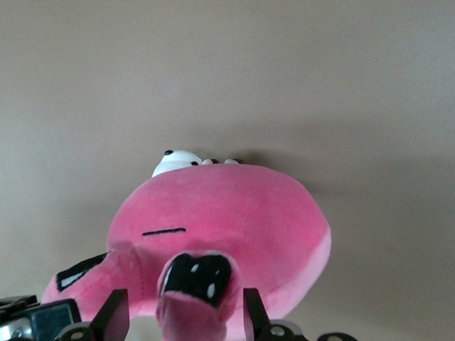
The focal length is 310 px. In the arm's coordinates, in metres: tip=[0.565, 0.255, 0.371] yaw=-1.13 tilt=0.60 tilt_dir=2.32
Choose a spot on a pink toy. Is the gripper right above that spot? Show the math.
Pink toy: pixel (204, 232)
Spot straight below the gripper: (187, 298)
Error right in the image ≈ -0.015 m, ignoring height (the point only appears right of the landing spot because of the viewpoint)
Error up in the image ≈ 0.020 m
Image right, in the arm's axes = (cos(yaw), sin(yaw)) = (cos(-1.13), sin(-1.13)) = (0.427, -0.904)
Image up, in the arm's axes = (-sin(yaw), cos(yaw)) = (0.904, 0.427)
Move = error right × image right + error up × image up = -0.015 × (0.427, -0.904) + 0.020 × (0.904, 0.427) = (0.012, 0.022) m
New position = tip + move = (0.565, 0.255) + (0.012, 0.022) = (0.577, 0.277) m
Length of the move = √(0.012² + 0.022²) = 0.025 m
Lined up (within 0.02 m)? 0.025 ≥ 0.02, so no
